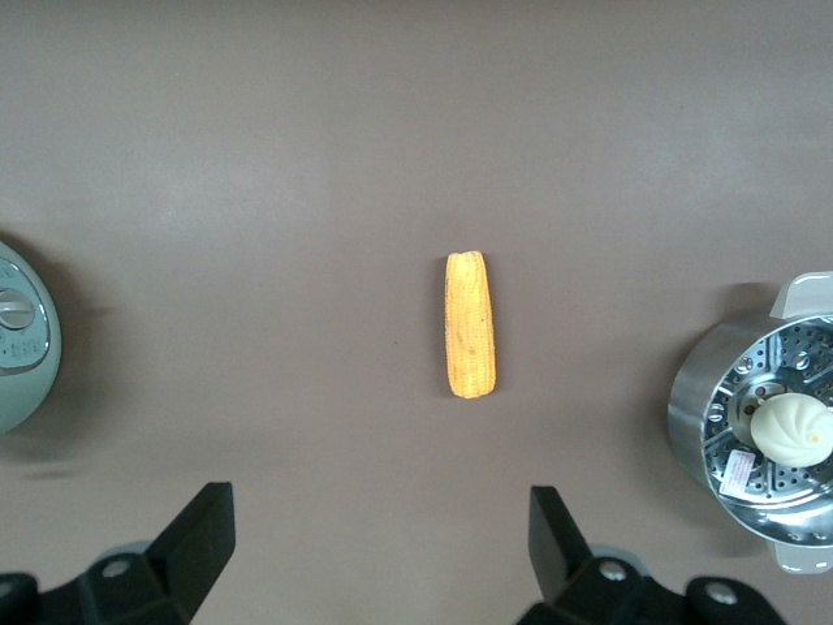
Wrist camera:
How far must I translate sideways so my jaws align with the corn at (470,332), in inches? Maybe 2.6 inches to the right.
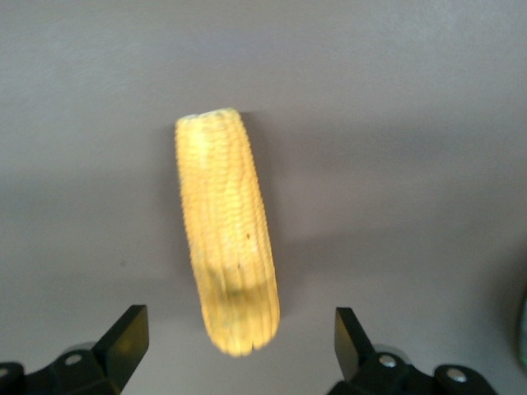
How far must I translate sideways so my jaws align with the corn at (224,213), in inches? Maybe 0.5 inches to the left.
